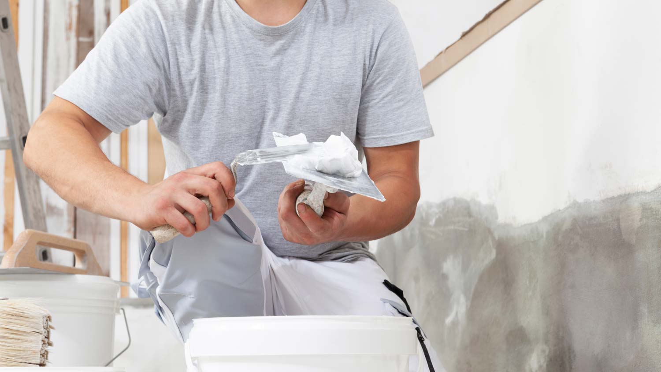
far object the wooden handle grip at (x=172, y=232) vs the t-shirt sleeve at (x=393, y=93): t-shirt sleeve
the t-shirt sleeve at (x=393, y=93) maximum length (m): 0.23
